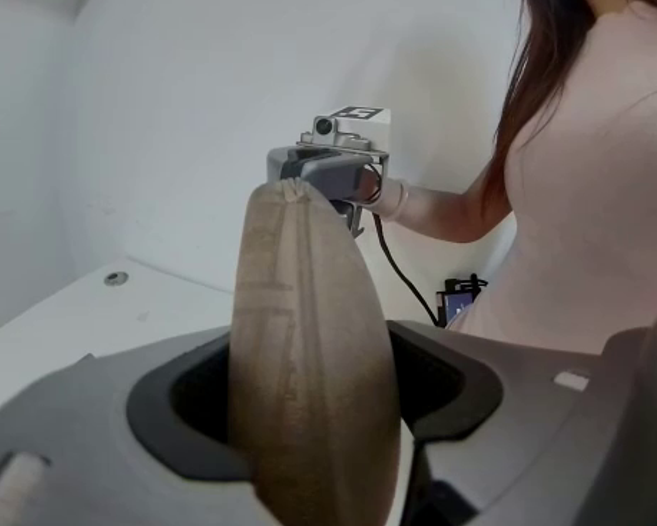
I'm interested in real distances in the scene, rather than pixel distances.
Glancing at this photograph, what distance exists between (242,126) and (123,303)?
0.469 m

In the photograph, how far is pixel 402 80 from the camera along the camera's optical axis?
298 millimetres

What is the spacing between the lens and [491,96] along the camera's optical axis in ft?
0.956

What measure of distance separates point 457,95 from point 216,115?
1.604 feet

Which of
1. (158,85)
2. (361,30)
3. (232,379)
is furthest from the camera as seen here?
(158,85)

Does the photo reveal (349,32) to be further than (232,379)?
Yes

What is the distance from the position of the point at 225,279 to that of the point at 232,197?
20.5 cm

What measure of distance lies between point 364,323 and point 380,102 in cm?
40.3

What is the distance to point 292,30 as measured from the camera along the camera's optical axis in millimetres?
262

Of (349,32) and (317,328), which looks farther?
(349,32)

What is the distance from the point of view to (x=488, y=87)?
0.284 meters

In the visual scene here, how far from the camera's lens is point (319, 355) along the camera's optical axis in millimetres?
70

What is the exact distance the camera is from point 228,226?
44.4 centimetres

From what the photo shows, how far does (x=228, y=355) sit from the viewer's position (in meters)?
0.073

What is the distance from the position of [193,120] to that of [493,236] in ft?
2.325

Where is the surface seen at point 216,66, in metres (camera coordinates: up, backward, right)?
(0.396, -0.296, -0.233)

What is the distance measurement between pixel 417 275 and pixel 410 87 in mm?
384

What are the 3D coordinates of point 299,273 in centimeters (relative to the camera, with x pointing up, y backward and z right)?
(-0.4, -8.2, -1.1)

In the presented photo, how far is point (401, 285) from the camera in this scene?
0.480m

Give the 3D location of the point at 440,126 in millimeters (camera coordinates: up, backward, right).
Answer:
(249, -330, 217)

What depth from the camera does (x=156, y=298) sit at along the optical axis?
0.429 m

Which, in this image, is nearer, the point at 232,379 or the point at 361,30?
the point at 232,379

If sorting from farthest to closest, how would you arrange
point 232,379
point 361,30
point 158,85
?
1. point 158,85
2. point 361,30
3. point 232,379
